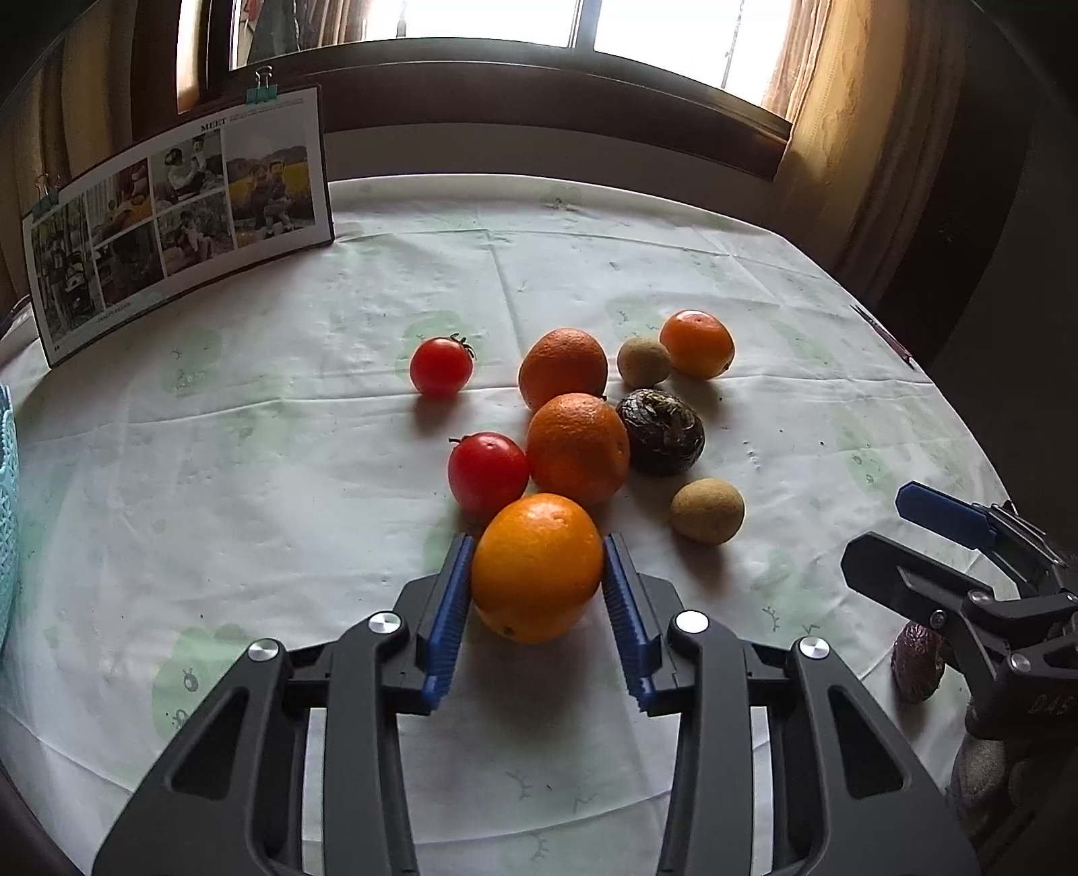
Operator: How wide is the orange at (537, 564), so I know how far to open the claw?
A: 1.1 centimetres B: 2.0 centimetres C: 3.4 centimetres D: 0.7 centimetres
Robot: C
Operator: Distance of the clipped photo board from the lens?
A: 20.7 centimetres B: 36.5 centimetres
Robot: A
